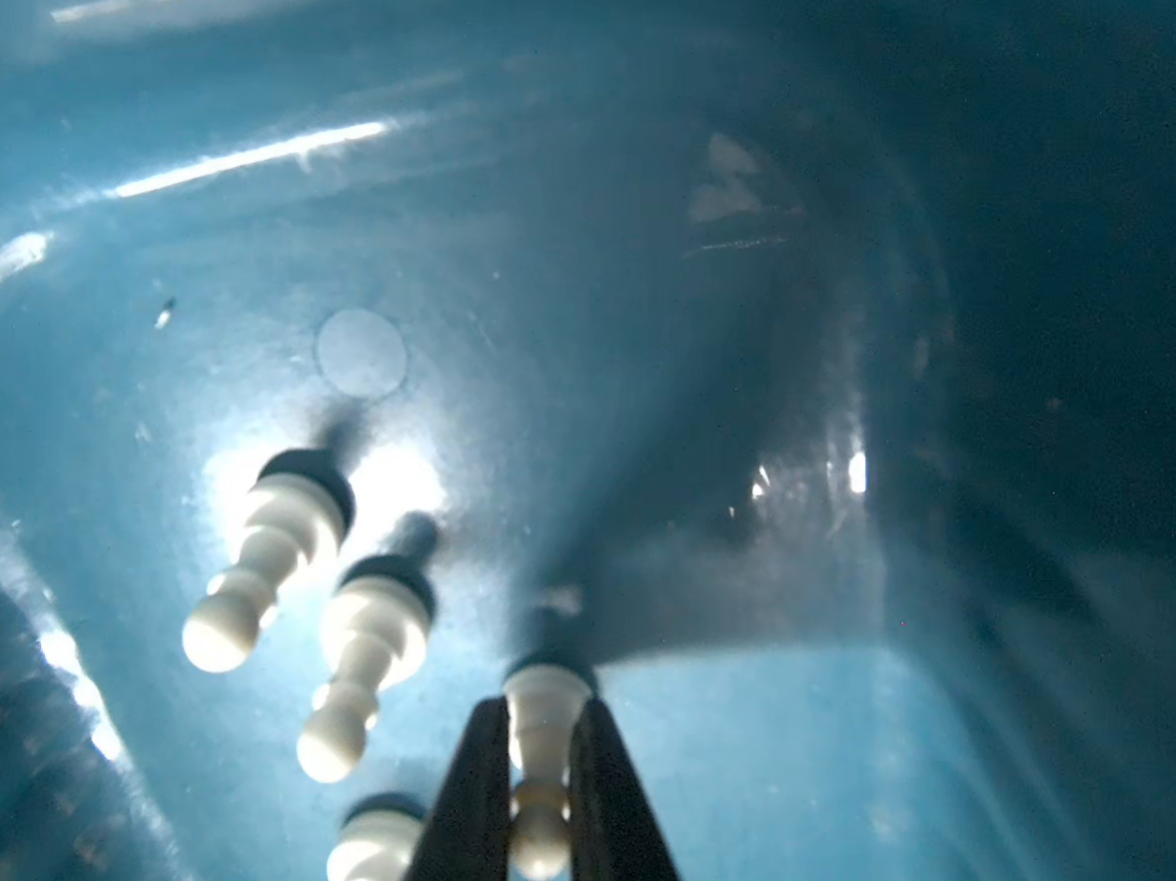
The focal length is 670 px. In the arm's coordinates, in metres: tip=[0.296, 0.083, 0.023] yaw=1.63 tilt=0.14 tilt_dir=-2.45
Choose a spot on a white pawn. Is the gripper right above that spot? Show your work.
White pawn: pixel (540, 735)
Spot straight below the gripper: (537, 738)
Offset right in the image ≈ 0.001 m
Offset up in the image ≈ -0.001 m
Image right, in the arm's axes = (cos(yaw), sin(yaw)) = (cos(1.63), sin(1.63)) = (-0.059, 0.998)
Image up, in the arm's axes = (-sin(yaw), cos(yaw)) = (-0.998, -0.059)
Move = offset right × image right + offset up × image up = 0.001 × (-0.059, 0.998) + (-0.001) × (-0.998, -0.059) = (0.001, 0.001) m
New position = tip + move = (0.296, 0.083) + (0.001, 0.001) = (0.297, 0.084) m
Length of the move = √(0.001² + 0.001²) = 0.001 m
Lined up (within 0.02 m)? 0.001 < 0.02, so yes
